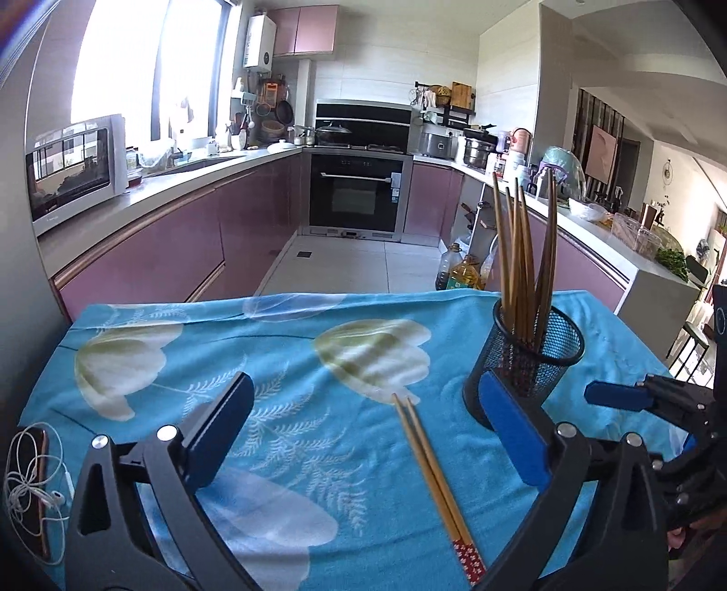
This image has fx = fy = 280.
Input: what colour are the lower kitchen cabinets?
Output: purple, kind of mauve
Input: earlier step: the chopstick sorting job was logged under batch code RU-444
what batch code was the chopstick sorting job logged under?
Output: it was logged under batch code RU-444.
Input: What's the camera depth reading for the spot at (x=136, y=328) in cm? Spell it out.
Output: Twenty-seven centimetres
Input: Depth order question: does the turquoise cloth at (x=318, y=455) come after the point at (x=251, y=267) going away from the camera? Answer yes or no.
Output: No
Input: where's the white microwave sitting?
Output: it's on the countertop on the left, near the window.
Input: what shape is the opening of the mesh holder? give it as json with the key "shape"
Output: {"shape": "round"}
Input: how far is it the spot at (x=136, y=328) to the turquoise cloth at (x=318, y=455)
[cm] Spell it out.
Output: Twenty-eight centimetres
